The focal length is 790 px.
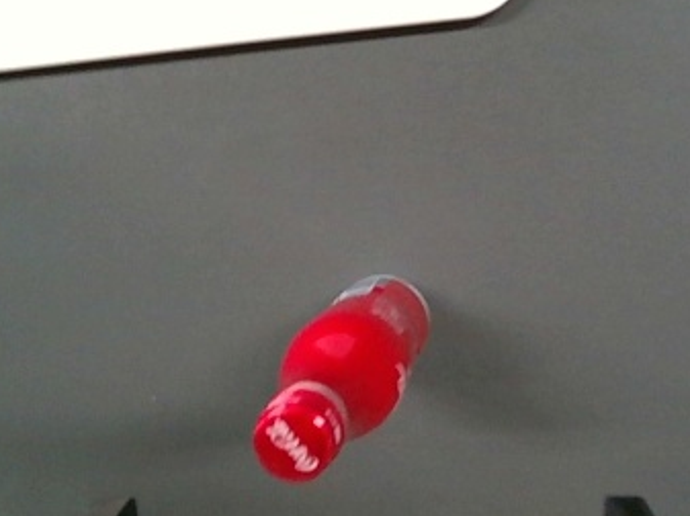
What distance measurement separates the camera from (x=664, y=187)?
399 millimetres

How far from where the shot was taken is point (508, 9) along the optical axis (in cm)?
40.2

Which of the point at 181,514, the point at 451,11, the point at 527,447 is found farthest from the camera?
the point at 181,514

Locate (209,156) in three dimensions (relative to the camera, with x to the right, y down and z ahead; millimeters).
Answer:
(-74, -56, 442)

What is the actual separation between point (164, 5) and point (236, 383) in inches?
8.37

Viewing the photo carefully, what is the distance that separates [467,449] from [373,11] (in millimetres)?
243

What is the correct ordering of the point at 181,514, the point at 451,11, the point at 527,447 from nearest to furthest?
the point at 451,11, the point at 527,447, the point at 181,514

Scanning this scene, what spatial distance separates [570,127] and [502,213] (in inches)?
2.26

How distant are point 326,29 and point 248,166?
0.281ft

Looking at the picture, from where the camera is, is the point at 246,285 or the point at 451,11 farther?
the point at 246,285

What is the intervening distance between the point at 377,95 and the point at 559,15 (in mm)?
104

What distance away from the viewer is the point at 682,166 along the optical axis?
0.396 metres

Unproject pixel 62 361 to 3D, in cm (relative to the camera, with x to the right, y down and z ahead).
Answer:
(-16.3, 6.0, 47.5)

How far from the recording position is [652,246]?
0.404m

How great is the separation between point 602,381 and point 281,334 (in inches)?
7.04

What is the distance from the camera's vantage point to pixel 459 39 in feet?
1.342

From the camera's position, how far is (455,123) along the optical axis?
1.362 feet

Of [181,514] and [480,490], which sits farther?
[181,514]

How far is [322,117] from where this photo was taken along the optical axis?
428mm

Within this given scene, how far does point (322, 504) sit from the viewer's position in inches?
18.02

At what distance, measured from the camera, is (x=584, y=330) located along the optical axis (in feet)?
1.368

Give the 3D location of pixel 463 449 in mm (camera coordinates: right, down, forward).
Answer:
(67, 107, 438)

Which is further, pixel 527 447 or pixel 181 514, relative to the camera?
pixel 181 514
